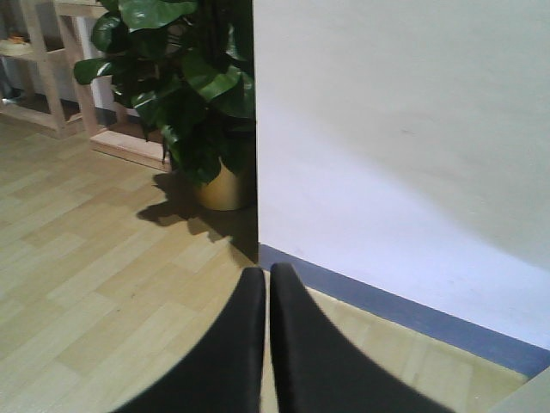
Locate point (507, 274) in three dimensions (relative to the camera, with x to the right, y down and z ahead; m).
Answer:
(0.593, 0.211, 1.063)

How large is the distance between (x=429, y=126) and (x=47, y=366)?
1.19 metres

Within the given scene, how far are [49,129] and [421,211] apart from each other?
230.5 cm

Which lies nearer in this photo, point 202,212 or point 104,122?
point 202,212

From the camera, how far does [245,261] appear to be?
5.111ft

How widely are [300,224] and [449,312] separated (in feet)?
1.60

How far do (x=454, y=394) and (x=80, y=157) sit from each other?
2.08m

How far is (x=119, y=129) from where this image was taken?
252.5 centimetres

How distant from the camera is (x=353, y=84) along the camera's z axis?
3.439ft

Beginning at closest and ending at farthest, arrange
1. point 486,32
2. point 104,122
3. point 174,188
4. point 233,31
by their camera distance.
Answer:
point 486,32 → point 233,31 → point 174,188 → point 104,122

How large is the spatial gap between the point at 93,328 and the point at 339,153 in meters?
0.90

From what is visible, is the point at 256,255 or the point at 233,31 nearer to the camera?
the point at 233,31

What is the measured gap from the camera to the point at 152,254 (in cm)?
161.0

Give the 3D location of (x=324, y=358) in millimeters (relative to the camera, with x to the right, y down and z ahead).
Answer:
(10, 29, 74)

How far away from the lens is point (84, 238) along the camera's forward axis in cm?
170.0

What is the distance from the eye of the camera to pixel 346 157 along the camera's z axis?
1.15 meters

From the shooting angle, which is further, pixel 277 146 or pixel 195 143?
pixel 195 143

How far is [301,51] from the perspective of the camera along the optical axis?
42.53 inches

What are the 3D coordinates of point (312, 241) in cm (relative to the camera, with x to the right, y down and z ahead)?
(14.3, 16.7, 134.8)

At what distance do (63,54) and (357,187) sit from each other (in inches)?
80.29

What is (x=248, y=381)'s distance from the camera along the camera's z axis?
67 millimetres

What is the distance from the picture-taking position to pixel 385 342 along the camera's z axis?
1243 mm

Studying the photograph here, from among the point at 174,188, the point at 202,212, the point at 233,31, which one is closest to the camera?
the point at 233,31
